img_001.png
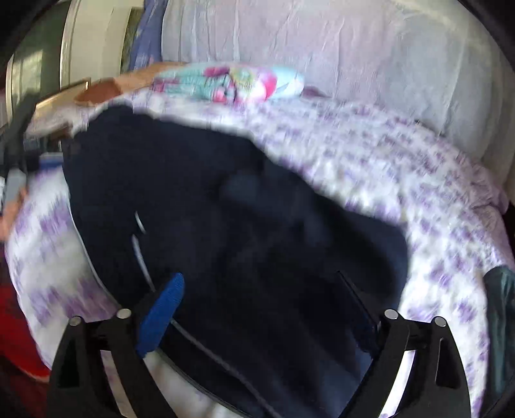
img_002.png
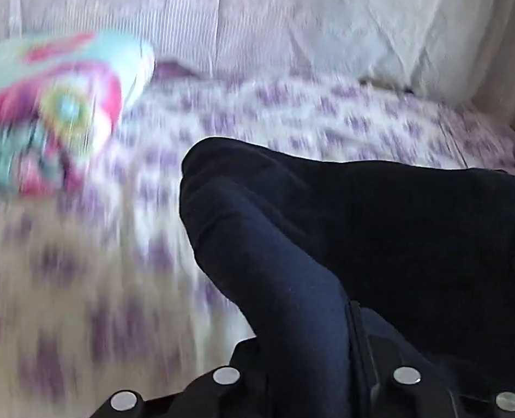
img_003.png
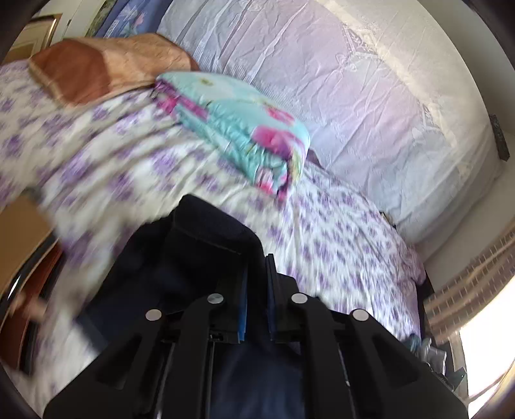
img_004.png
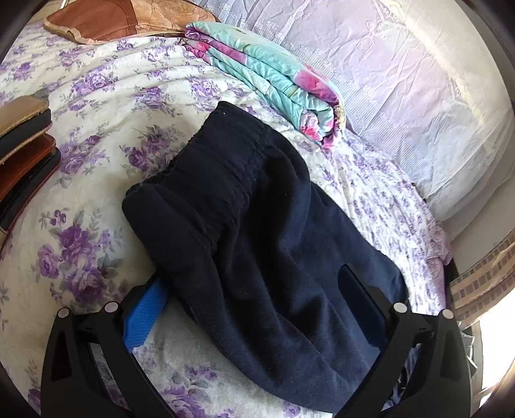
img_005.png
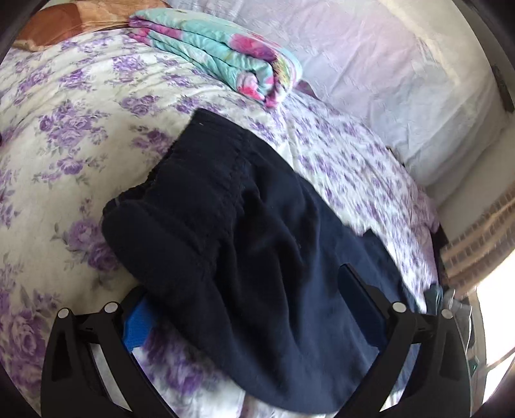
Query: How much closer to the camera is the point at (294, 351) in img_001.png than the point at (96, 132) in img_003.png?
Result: 135 millimeters.
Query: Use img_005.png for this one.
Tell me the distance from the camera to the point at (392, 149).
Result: 668 millimeters.
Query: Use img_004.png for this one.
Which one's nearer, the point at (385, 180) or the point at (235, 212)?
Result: The point at (235, 212).
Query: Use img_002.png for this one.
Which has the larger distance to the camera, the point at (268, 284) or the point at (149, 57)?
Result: The point at (149, 57).
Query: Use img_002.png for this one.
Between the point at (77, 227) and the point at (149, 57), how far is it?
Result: 448 millimeters.
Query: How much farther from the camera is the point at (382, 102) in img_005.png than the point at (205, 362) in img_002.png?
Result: 335 millimeters.
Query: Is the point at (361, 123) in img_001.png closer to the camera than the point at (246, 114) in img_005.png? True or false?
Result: False.
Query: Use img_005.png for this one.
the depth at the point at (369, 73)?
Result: 520 millimeters.
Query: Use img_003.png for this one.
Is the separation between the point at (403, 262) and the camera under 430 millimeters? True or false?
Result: False.
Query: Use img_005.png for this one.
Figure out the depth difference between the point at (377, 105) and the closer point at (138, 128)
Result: 437 millimeters.
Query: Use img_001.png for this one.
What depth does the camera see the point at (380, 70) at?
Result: 460 millimeters.
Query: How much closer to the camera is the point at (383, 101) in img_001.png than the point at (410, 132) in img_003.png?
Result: 82 millimeters.
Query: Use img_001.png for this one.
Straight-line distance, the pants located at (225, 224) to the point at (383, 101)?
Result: 749 millimeters.
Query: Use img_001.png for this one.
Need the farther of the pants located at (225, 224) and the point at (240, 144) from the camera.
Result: The point at (240, 144).
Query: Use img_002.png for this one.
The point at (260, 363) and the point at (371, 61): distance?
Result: 735 millimeters.
